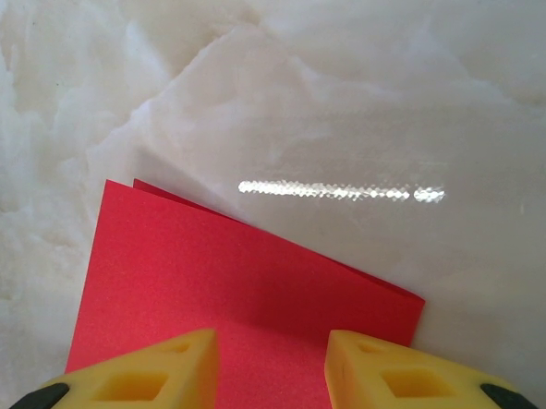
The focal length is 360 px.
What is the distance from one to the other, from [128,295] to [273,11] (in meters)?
0.100

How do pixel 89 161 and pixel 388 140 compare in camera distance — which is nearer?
pixel 388 140

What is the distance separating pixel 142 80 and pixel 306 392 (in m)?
0.104

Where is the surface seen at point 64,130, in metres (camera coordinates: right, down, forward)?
(-0.079, -0.028, 0.137)

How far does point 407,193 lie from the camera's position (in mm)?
80

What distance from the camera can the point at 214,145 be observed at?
0.103m

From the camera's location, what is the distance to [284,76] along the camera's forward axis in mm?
91

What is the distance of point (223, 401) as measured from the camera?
0.362 feet

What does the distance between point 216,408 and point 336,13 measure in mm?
116

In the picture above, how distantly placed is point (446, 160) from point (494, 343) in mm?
40

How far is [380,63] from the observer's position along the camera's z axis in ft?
0.260

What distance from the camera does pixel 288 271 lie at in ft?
0.312

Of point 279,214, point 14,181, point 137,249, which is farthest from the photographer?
point 14,181

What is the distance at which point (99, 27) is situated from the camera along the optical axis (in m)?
0.121

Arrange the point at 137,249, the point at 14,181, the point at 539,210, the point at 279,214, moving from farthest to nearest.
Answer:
the point at 14,181, the point at 137,249, the point at 279,214, the point at 539,210

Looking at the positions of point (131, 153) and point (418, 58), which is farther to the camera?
point (131, 153)

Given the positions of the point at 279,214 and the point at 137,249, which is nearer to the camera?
the point at 279,214

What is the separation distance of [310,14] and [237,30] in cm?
2.1

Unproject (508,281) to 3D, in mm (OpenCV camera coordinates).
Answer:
(48, 15, 72)

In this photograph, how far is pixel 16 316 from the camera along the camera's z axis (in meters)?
0.172

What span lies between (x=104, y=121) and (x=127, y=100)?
0.045ft

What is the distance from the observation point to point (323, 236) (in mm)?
91

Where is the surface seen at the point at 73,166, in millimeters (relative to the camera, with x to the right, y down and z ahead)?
(-75, -14, 137)
